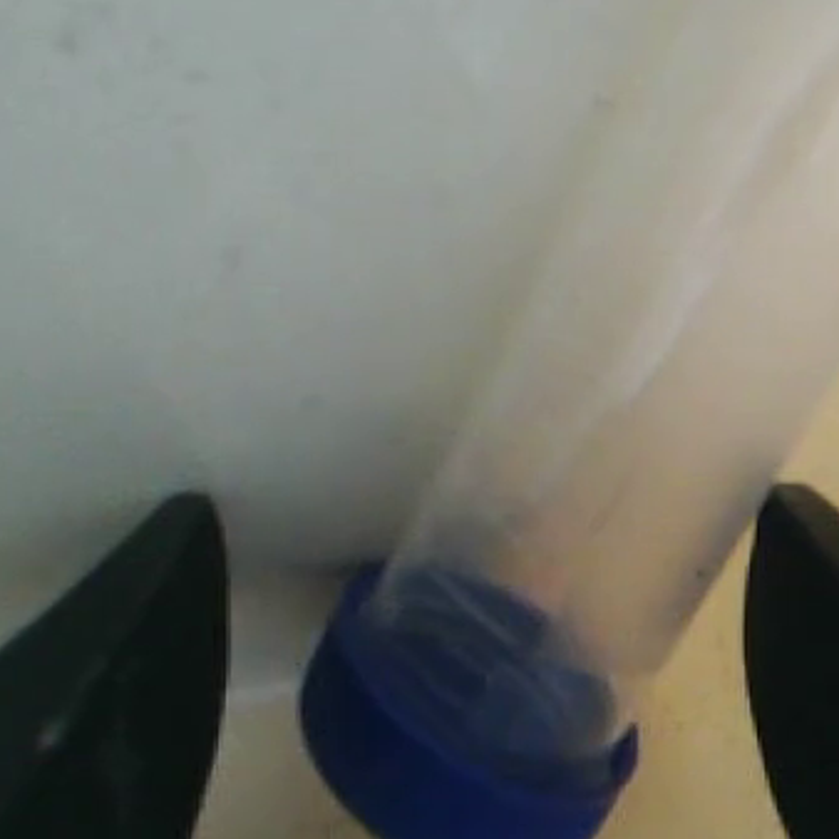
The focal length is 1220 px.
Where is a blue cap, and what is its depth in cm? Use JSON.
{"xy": [453, 768], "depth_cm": 10.7}
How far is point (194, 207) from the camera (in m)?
0.10
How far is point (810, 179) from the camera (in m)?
0.12
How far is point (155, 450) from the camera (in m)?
0.11
